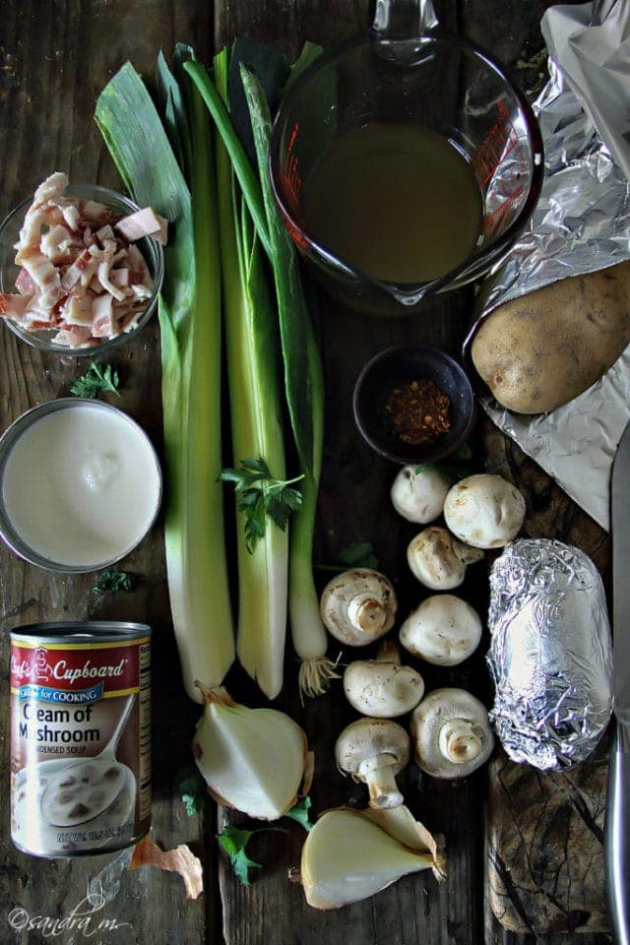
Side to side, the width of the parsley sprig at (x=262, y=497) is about 4 centimetres.
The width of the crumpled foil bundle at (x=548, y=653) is 6 centimetres.
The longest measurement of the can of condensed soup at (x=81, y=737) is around 10 centimetres.
